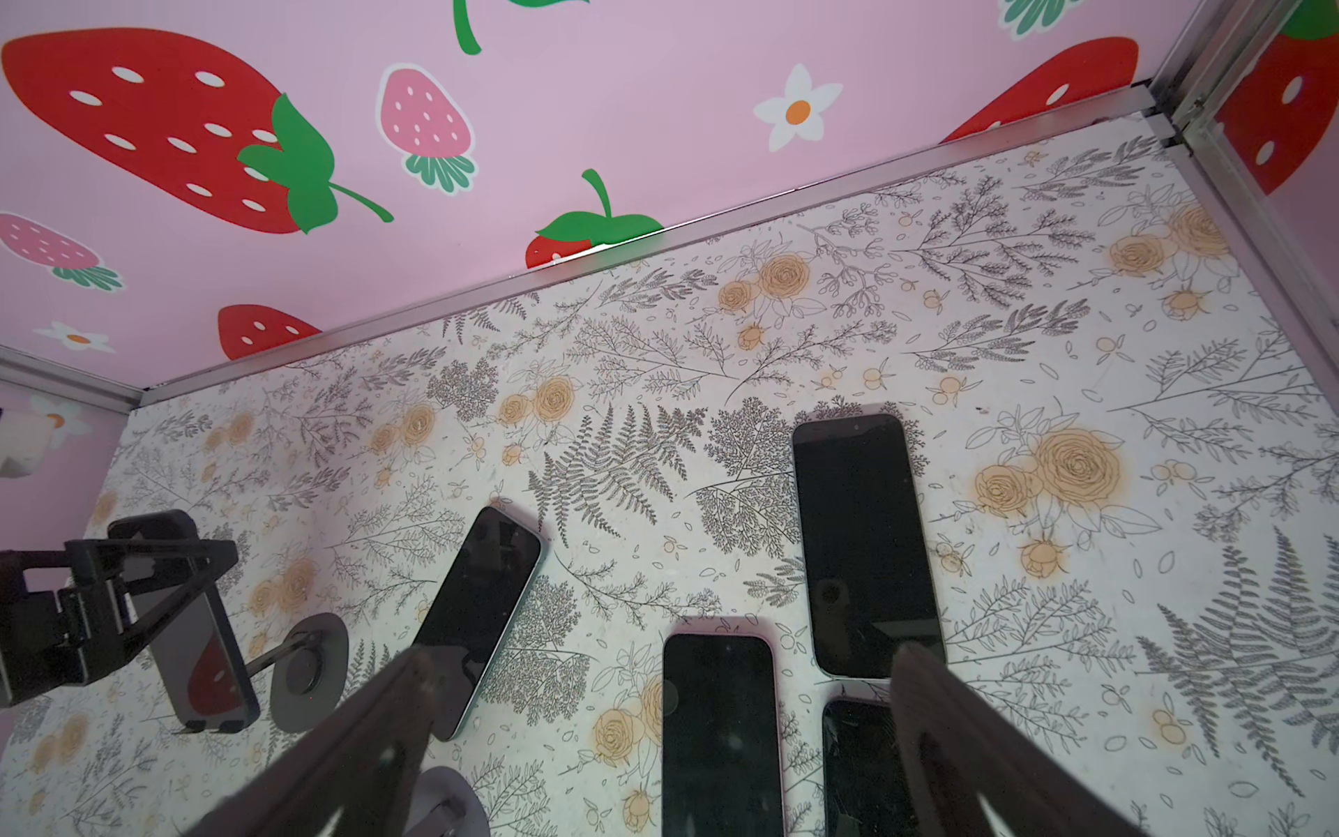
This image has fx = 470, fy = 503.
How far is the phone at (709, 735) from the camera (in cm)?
28.2
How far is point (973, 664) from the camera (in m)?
0.261
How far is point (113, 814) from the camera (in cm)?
41.4
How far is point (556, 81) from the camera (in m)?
0.336
